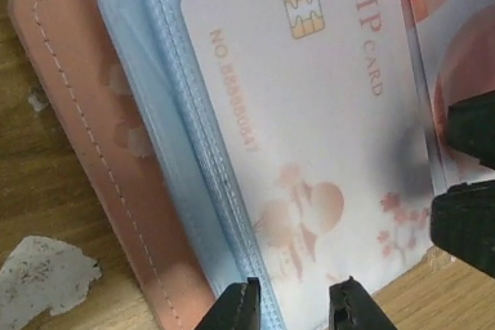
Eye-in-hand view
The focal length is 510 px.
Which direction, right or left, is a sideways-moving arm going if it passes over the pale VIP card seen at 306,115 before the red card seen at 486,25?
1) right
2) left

1) right

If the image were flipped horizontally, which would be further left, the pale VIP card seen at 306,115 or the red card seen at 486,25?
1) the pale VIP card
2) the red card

2) the red card

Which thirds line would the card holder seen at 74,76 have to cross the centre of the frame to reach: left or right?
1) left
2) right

2) right

